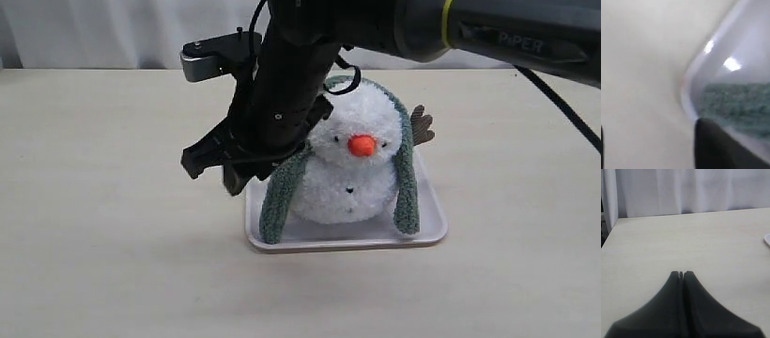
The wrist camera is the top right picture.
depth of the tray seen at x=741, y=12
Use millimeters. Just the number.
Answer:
238
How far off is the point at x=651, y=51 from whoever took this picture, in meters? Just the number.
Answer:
0.243
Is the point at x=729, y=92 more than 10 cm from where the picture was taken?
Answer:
Yes
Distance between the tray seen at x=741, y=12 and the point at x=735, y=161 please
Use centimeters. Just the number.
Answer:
16.8
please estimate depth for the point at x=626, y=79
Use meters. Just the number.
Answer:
0.246
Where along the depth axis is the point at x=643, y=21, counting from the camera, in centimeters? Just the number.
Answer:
24.1
